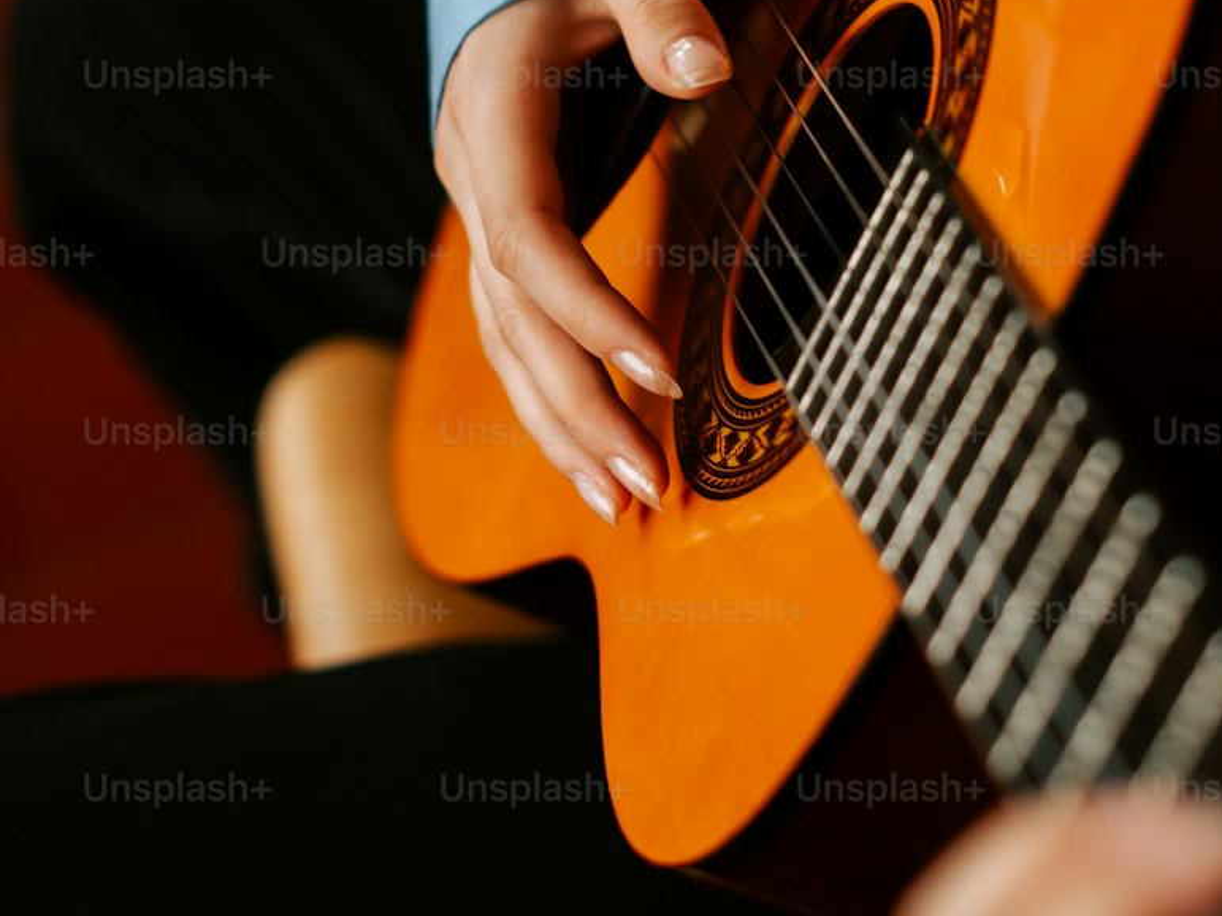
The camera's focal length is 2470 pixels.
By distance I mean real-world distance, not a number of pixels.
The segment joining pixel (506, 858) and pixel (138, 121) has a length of 31.2 centimeters.
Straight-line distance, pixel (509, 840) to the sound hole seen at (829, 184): 18.1 centimeters.
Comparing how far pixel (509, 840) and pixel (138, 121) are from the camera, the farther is pixel (138, 121).
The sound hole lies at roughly 56.6 centimeters from the camera.
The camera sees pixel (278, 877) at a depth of 59.7 centimeters.
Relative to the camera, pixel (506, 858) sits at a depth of 59.6 centimeters.
